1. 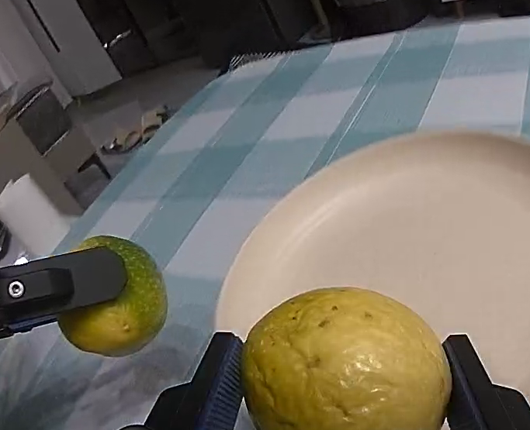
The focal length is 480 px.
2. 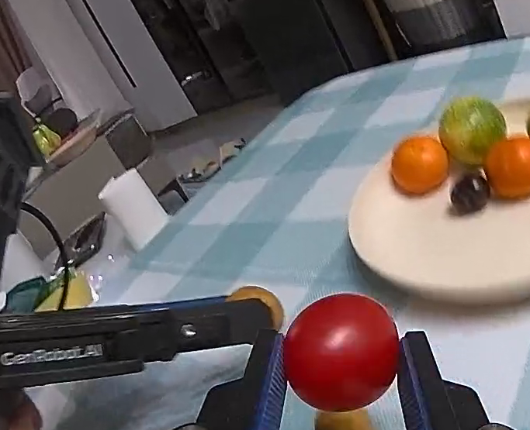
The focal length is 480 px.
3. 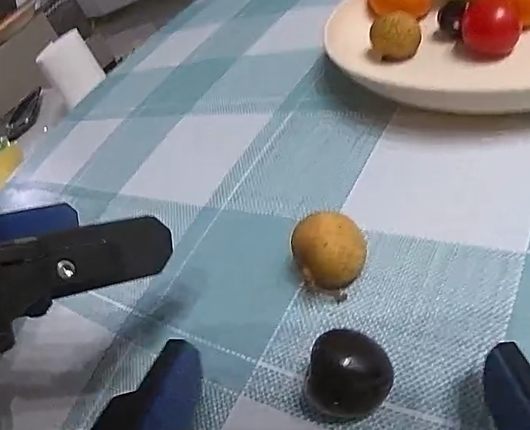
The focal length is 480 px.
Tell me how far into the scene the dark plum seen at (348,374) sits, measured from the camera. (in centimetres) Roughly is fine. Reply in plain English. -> Looking through the camera, the dark plum seen at (348,374) is about 12 centimetres away.
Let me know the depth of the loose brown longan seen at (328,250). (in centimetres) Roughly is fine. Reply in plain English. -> From the viewpoint of this photo, the loose brown longan seen at (328,250) is 16 centimetres away.
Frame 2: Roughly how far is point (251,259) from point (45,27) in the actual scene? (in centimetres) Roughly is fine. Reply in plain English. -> A string stretched from point (251,259) to point (45,27) would measure 358 centimetres.
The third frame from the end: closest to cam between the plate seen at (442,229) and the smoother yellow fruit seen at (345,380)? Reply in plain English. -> Checking the plate seen at (442,229) against the smoother yellow fruit seen at (345,380), the one with less depth is the smoother yellow fruit.
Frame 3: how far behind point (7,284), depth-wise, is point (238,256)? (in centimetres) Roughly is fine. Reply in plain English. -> The distance from the camera to point (238,256) exceeds that to point (7,284) by 11 centimetres.
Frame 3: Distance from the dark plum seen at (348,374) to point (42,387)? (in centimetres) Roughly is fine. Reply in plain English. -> The distance from point (42,387) to the dark plum seen at (348,374) is 16 centimetres.
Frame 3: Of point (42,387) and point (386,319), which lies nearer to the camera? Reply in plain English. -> Between point (42,387) and point (386,319), the one closer to the camera is point (386,319).
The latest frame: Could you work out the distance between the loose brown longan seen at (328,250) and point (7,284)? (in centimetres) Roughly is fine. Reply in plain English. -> Measured in 3D, the distance from the loose brown longan seen at (328,250) to point (7,284) is 10 centimetres.
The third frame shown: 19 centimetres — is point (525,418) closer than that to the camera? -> Yes
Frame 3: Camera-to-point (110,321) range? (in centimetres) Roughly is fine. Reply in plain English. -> From the lens, point (110,321) is about 21 centimetres away.
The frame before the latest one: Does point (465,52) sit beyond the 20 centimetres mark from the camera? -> Yes
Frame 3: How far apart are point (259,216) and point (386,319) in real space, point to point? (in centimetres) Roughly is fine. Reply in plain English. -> The vector from point (259,216) to point (386,319) has a length of 8 centimetres.
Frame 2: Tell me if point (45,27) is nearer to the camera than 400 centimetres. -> Yes
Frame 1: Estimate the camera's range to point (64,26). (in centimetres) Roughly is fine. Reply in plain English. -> Point (64,26) has a depth from the camera of 286 centimetres.
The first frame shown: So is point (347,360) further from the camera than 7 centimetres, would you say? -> Yes
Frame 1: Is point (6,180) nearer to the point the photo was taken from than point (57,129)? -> Yes
